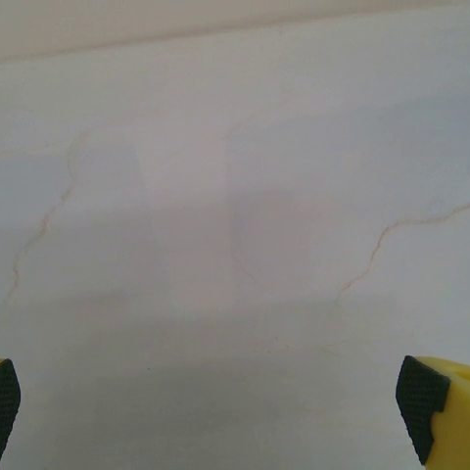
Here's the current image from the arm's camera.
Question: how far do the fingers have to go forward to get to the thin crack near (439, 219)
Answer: 13.9 cm.

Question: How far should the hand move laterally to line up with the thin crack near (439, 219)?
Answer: Right 13.8 cm.

